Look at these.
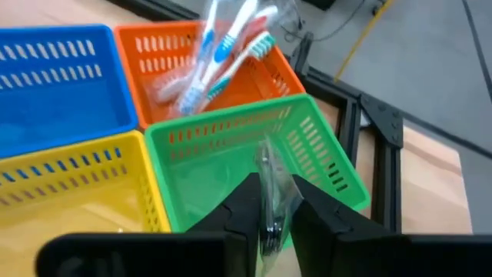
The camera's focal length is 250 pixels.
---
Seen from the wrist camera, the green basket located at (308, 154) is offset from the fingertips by 48 millimeters to the right.
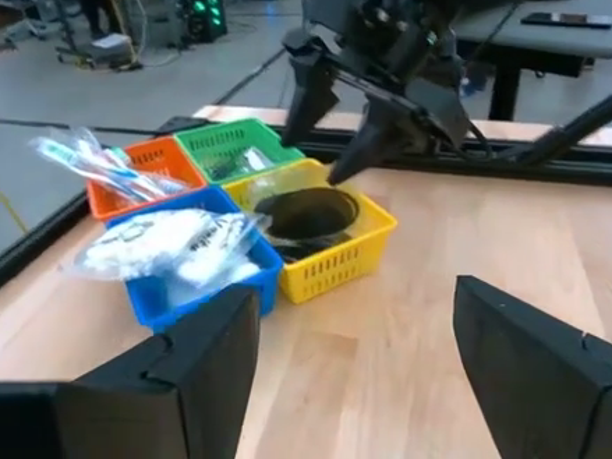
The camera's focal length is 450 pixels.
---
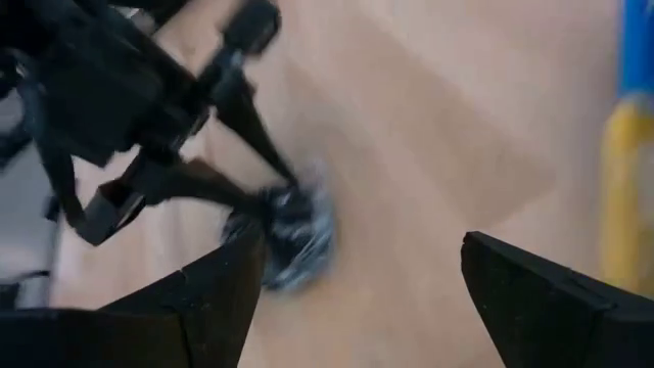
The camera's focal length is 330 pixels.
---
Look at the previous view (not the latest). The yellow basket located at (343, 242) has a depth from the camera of 397 millimeters.
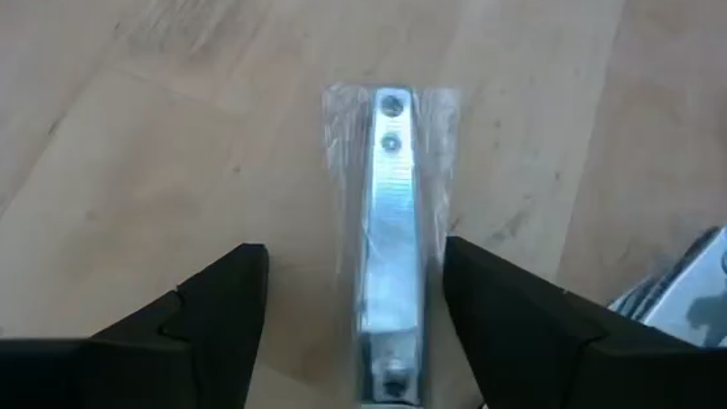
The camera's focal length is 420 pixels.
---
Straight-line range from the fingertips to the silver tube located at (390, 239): 16 millimeters.
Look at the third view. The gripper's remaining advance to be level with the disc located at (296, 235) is 98 millimeters.
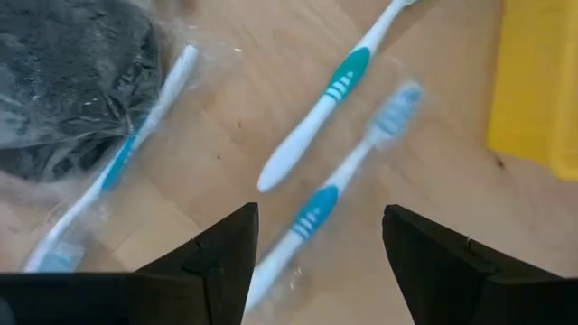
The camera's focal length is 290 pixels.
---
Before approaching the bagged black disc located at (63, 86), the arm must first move 111 millimeters to the left and 43 millimeters up.
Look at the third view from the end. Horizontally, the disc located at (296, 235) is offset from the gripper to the left.
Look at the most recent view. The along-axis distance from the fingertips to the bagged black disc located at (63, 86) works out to 36 millimeters.
